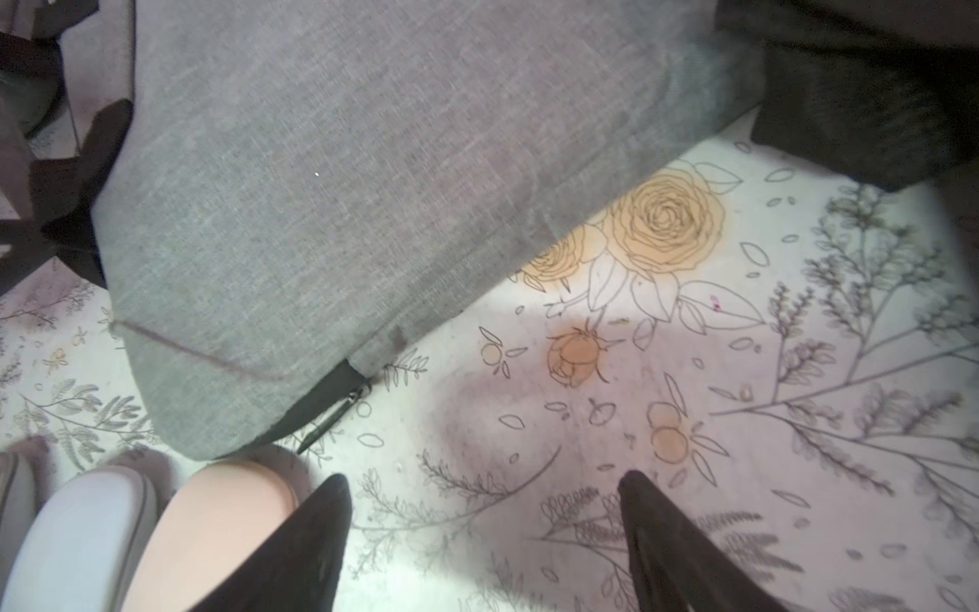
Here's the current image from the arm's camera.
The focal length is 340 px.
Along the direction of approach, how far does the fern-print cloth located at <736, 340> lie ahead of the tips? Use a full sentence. Along the tool axis, the fern-print cloth located at <736, 340> sits beyond the tool tip by 3.3 centimeters.
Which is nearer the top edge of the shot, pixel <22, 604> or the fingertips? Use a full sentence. The fingertips are nearer the top of the shot than pixel <22, 604>.
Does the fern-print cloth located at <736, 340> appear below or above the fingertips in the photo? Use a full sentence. The fern-print cloth located at <736, 340> appears above the fingertips in the photo.
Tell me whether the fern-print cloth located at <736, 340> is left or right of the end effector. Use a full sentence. Relative to the end effector, the fern-print cloth located at <736, 340> falls on the right.
